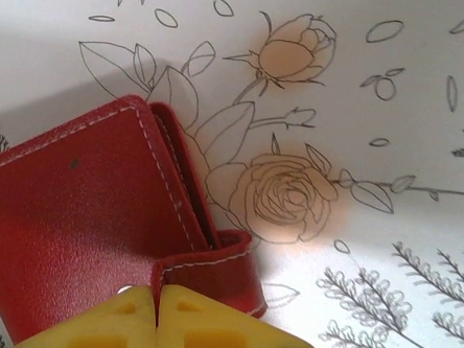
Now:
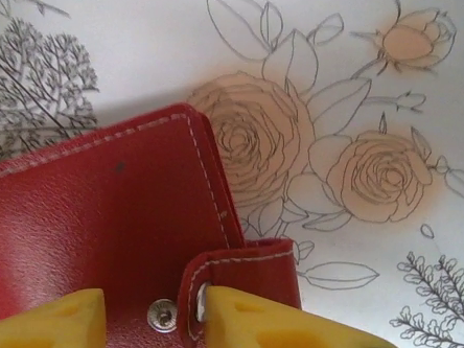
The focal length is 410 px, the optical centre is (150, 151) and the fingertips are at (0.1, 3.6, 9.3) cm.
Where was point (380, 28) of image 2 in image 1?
[253, 47]
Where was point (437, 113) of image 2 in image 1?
[330, 125]
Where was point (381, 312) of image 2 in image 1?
[309, 328]
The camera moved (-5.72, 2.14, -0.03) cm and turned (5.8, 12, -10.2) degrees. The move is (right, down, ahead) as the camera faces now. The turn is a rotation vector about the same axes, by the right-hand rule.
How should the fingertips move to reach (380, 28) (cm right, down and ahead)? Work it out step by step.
Match in image 1: (253, 47)
Lens distortion: small
With the camera's turn undone = (253, 47) rotated by (-5.8, -12, 10.2) degrees = (177, 104)
Disparity in x = 177 - 380 = -203 px
Pixels from centre = 177 - 150 = 27 px
Depth = (focal length · move right - pixels from centre · move ahead) / disparity = (410 · (-5.72) - 27 · (-0.03)) / (-203) = (-2345.2 - (-0.81)) / (-203) = -2344.39 / (-203) = 11.5 cm
Right of the camera = (x - centre x) · depth / focal length = (380 - 150) · 11.5 / 410 = 6.5 cm
Down from the camera = (y - centre y) · depth / focal length = (28 - 151) · 11.5 / 410 = -3.5 cm
Offset = (right, down, depth) - fingertips = (6.5, -3.5, 11.5) - (0.1, 3.6, 9.3) = (6.4, -7.1, 2.2) cm
Between the fingers? no
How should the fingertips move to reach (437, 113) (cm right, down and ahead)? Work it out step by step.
Match in image 1: (330, 125)
Lens distortion: small
With the camera's turn undone = (330, 125) rotated by (-5.8, -12, 10.2) degrees = (234, 190)
Disparity in x = 234 - 437 = -203 px
Pixels from centre = 234 - 150 = 84 px
Depth = (focal length · move right - pixels from centre · move ahead) / disparity = (410 · (-5.72) - 84 · (-0.03)) / (-203) = (-2345.2 - (-2.52)) / (-203) = -2342.68 / (-203) = 11.5 cm
Right of the camera = (x - centre x) · depth / focal length = (437 - 150) · 11.5 / 410 = 8.1 cm
Down from the camera = (y - centre y) · depth / focal length = (113 - 151) · 11.5 / 410 = -1.1 cm
Offset = (right, down, depth) - fingertips = (8.1, -1.1, 11.5) - (0.1, 3.6, 9.3) = (8.0, -4.7, 2.2) cm
Between the fingers? no
